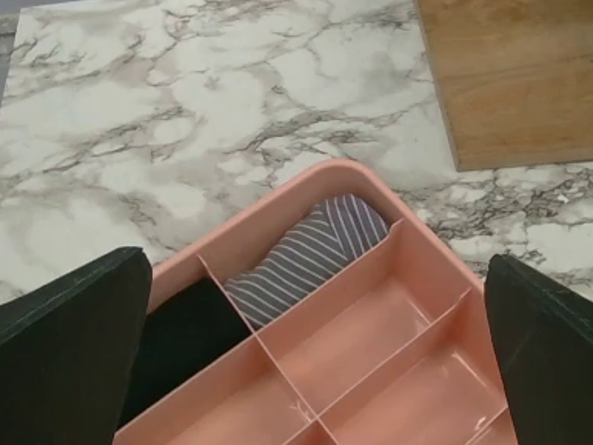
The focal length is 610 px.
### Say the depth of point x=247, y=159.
0.502 m

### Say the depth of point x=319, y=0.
0.593 m

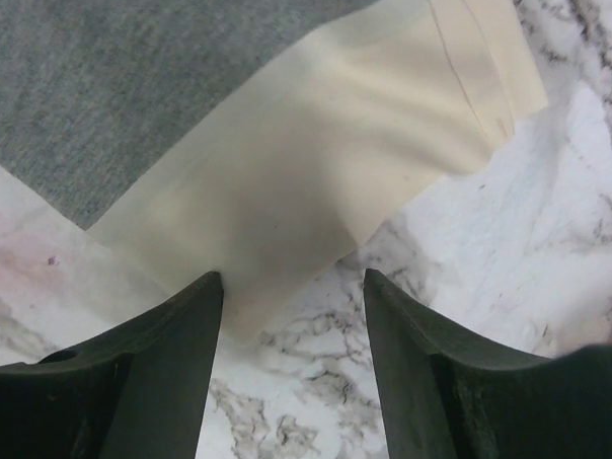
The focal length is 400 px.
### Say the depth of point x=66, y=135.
0.122 m

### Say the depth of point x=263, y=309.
0.161 m

